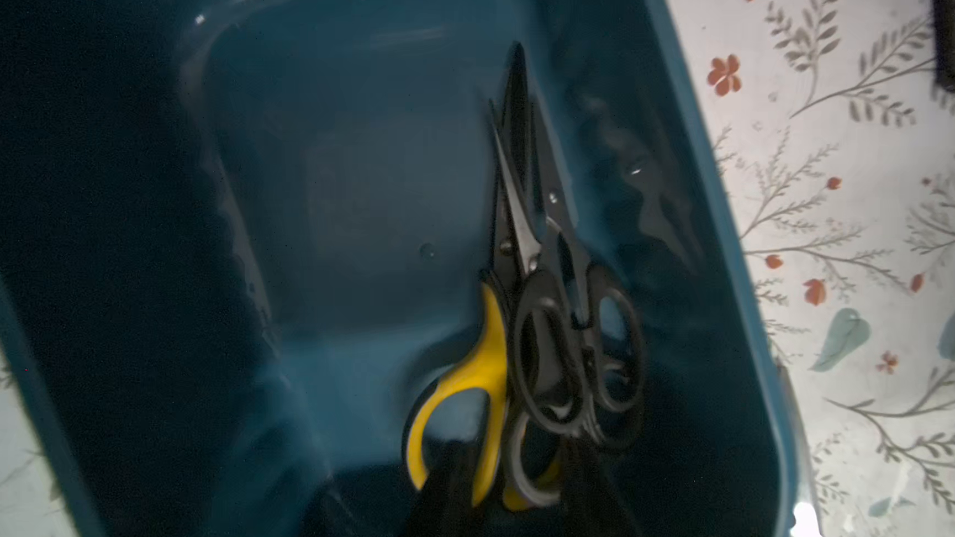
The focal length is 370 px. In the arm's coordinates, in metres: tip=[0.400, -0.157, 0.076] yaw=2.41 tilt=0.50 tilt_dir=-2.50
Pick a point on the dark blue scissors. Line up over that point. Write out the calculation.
Dark blue scissors: at (579, 387)
Going straight down, the gripper lands at: (499, 396)
Offset right in the image: about 0.028 m
Offset up in the image: about 0.005 m
Image right, in the arm's axes = (cos(yaw), sin(yaw)) = (cos(2.41), sin(2.41)) = (-0.744, 0.668)
Image up, in the arm's axes = (-sin(yaw), cos(yaw)) = (-0.668, -0.744)
Move = offset right * image right + offset up * image up = 0.028 * (-0.744, 0.668) + 0.005 * (-0.668, -0.744) = (-0.024, 0.015) m
Goal = tip + move = (0.400, -0.157) + (-0.024, 0.015) = (0.376, -0.142) m
Length of the move = sqrt((-0.024)^2 + 0.015^2) = 0.028 m
Already lined up (within 0.02 m)? 0.028 >= 0.02, so no
